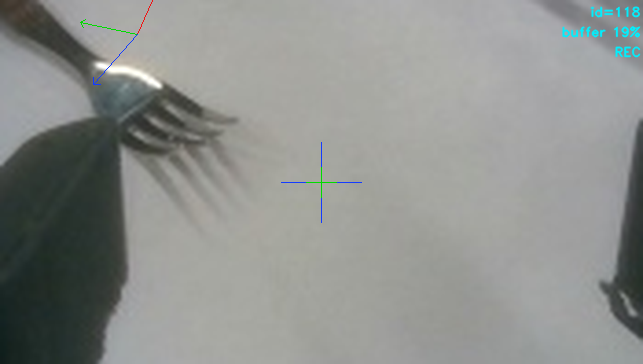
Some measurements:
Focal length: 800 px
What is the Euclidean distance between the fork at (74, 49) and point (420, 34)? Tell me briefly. Between the fork at (74, 49) and point (420, 34), the distance is 11.4 cm.
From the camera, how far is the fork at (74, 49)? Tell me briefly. Looking through the camera, the fork at (74, 49) is about 26.1 cm away.
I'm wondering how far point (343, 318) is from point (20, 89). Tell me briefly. A straight line from point (20, 89) to point (343, 318) would be 13.6 cm long.
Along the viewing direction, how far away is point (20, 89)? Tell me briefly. The range from the camera to point (20, 89) is 26.0 cm.
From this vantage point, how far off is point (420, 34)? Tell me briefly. Point (420, 34) appears at a camera distance of 24.8 cm.
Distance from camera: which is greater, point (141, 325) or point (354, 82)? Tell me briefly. Between point (141, 325) and point (354, 82), the greater distance from the camera belongs to point (354, 82).
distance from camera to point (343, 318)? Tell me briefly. Seen from the camera, point (343, 318) lies at a depth of 20.0 cm.
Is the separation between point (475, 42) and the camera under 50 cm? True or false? true
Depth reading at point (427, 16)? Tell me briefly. Seen from the camera, point (427, 16) lies at a depth of 25.2 cm.
